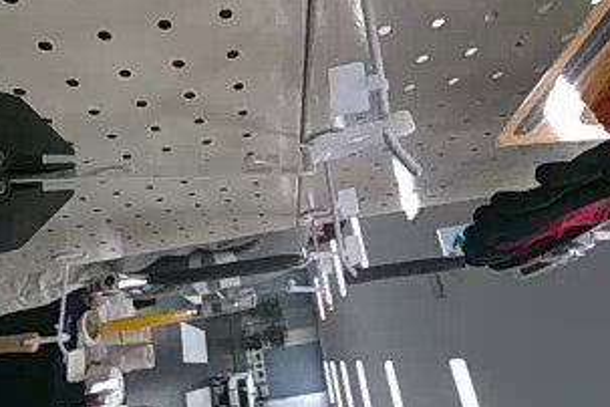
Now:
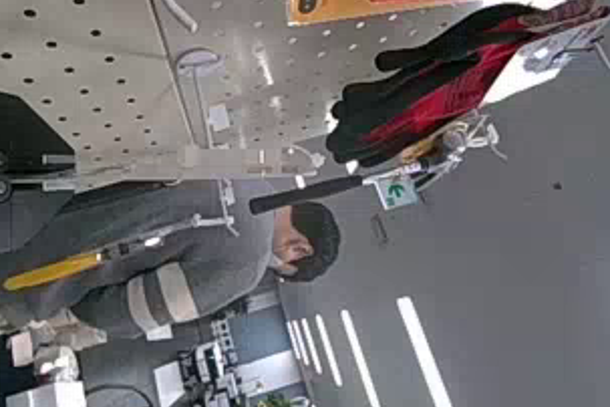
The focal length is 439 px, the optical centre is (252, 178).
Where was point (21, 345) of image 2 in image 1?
[75, 361]
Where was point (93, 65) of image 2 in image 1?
[229, 139]
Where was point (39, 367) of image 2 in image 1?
[89, 386]
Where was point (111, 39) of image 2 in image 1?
[253, 118]
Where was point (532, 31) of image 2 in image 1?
out of view
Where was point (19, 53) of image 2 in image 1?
[167, 127]
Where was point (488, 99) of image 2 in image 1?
out of view
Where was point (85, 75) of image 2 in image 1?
[219, 147]
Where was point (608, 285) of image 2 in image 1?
out of view
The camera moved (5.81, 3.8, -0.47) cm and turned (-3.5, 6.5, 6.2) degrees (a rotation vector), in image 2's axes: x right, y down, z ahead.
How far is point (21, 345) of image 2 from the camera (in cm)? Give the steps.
Match in image 1: (75, 361)
Lens distortion: small
Without the rotation = (75, 361) rotated by (3.5, -6.5, -6.2) degrees = (40, 360)
Disparity in x = 40 - 21 = 19 px
Pixels from centre = 40 - 252 = -212 px
Depth = (focal length × move right - pixels from centre × move ahead) / disparity = (439 × 5.81 - (-212) × (-0.47)) / 19 = (2550.59 - 99.64) / 19 = 2450.95 / 19 = 129.0 cm
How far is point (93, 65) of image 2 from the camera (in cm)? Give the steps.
Match in image 1: (229, 139)
Lens distortion: small
Without the rotation = (229, 139) rotated by (3.5, -6.5, -6.2) degrees = (173, 117)
Disparity in x = 173 - 93 = 80 px
Pixels from centre = 173 - 252 = -79 px
Depth = (focal length × move right - pixels from centre × move ahead) / disparity = (439 × 5.81 - (-79) × (-0.47)) / 80 = (2550.59 - 37.13) / 80 = 2513.46 / 80 = 31.4 cm
